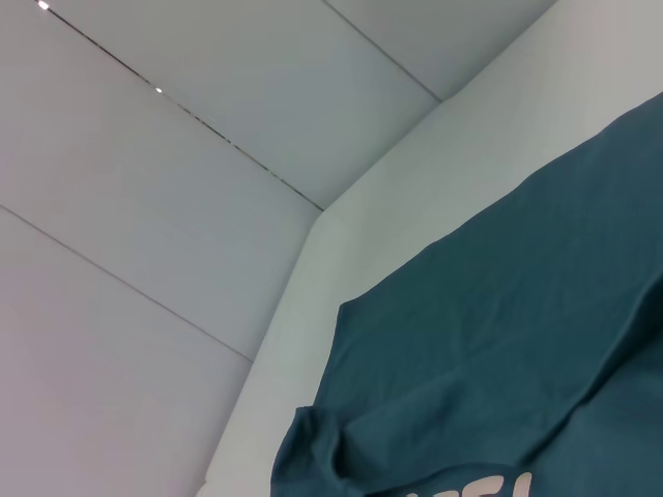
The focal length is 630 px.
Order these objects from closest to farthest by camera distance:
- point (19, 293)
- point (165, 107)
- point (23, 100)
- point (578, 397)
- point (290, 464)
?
point (578, 397), point (290, 464), point (19, 293), point (23, 100), point (165, 107)

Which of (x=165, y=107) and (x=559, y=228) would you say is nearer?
(x=559, y=228)

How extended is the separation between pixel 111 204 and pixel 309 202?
38.7cm

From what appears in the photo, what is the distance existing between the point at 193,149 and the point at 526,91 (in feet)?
2.073

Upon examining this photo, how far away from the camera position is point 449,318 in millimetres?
581

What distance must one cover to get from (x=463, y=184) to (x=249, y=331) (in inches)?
19.51

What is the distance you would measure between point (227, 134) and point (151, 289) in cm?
34.6

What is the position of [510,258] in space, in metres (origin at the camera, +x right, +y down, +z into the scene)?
(0.152, 0.006, 0.555)

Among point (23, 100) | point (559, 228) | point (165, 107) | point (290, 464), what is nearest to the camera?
point (559, 228)

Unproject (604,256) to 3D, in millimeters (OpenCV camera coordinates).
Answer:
(189, 4, 449)

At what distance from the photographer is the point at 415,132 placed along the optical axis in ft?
3.463

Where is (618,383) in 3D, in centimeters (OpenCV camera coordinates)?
(15.6, 7.4, 35.2)

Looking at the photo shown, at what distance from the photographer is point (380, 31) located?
38.53 inches

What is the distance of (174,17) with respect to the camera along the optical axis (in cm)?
104.8

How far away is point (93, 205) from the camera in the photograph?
1.012 m

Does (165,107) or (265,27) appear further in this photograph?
(165,107)

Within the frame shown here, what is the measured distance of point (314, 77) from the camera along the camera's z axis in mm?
1063

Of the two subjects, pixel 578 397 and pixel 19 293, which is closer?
pixel 578 397

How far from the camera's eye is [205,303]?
104.9cm

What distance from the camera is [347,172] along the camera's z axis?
118.9cm

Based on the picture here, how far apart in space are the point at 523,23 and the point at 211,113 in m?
0.566

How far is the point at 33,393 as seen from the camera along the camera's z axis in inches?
33.72

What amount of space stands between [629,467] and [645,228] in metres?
0.176
